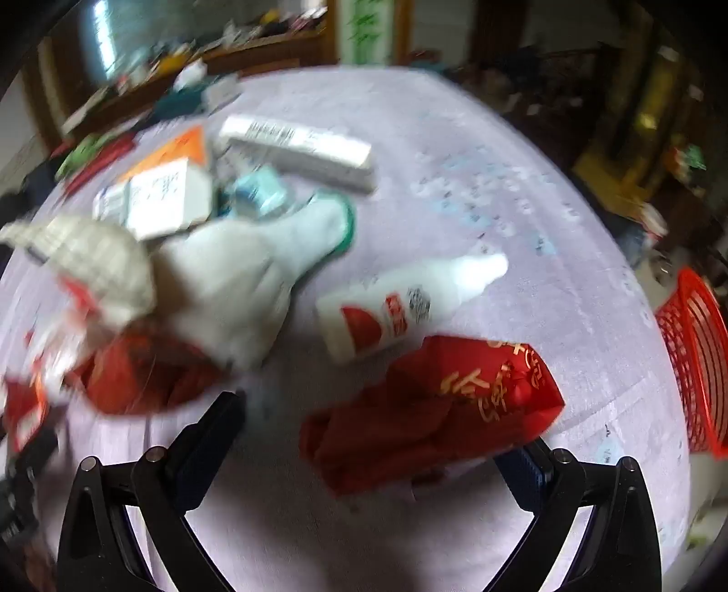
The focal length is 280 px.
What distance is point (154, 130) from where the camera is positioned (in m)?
0.25

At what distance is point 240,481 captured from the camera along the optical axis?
0.296 feet

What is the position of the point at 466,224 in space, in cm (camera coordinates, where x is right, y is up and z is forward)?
(6.6, 5.5, 15.7)

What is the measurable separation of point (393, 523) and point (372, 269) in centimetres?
11.5

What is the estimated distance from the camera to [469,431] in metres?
0.08

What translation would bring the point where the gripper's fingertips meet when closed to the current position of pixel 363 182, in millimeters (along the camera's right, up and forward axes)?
(2, 117, 29)

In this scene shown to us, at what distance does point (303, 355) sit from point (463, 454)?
7.4 cm

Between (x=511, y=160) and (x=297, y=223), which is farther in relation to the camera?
(x=511, y=160)

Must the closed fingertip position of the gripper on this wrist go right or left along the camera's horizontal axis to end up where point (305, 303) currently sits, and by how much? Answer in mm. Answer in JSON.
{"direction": "left", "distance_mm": 26}

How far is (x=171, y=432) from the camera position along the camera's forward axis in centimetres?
9.7

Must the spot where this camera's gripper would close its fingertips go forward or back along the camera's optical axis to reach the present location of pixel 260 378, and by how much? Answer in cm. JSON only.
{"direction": "back", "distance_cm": 1.8}

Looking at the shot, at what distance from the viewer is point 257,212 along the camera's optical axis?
0.13 m

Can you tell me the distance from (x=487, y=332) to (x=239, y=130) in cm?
18.1

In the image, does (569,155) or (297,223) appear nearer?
(297,223)

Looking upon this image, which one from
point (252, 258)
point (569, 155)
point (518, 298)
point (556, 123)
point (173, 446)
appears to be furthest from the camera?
point (556, 123)

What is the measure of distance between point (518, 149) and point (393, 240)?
210mm

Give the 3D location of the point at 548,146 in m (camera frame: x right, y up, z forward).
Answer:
(1.627, 1.436, 1.658)

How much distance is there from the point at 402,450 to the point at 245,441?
6.4cm

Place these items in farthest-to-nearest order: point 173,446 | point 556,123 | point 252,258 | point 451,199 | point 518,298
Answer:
point 556,123
point 451,199
point 518,298
point 252,258
point 173,446

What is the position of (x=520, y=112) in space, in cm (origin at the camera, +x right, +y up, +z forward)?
(170.1, 211.8, 198.7)

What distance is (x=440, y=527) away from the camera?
0.273 feet

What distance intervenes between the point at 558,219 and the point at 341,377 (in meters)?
0.20

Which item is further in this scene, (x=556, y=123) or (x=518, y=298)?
(x=556, y=123)

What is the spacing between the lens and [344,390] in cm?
11.0

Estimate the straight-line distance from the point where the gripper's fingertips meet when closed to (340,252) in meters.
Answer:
0.07

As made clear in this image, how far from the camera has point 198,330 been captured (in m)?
0.08

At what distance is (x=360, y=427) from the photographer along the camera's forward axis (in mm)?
82
